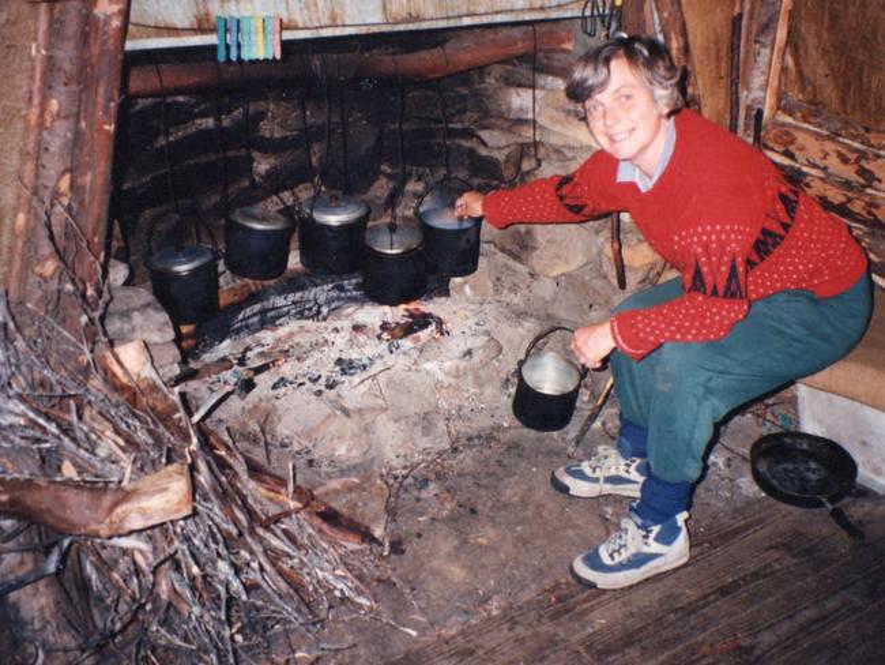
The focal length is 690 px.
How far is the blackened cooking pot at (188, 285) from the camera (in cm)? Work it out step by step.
Opposite edges: (183, 246), (183, 325)
Physical size ≈ 33.6 cm
Apparent size = 325 - 246 = 79 px
Depth = focal length · physical size / apparent size = 690 · 33.6 / 79 = 293.5 cm
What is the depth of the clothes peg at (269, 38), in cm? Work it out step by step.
Opposite edges: (268, 16), (268, 60)
Physical size ≈ 17.4 cm
Apparent size = 60 - 16 = 44 px
Depth = focal length · physical size / apparent size = 690 · 17.4 / 44 = 272.9 cm
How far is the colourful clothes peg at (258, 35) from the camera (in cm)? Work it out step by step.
Opposite edges: (258, 16), (259, 60)
Physical size ≈ 17.5 cm
Apparent size = √((259 - 258)² + (60 - 16)²) = 44 px
Depth = focal length · physical size / apparent size = 690 · 17.5 / 44 = 274.4 cm
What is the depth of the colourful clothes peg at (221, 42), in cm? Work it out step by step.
Opposite edges: (221, 15), (222, 63)
Physical size ≈ 18.4 cm
Apparent size = √((222 - 221)² + (63 - 15)²) = 48 px
Depth = focal length · physical size / apparent size = 690 · 18.4 / 48 = 264.5 cm
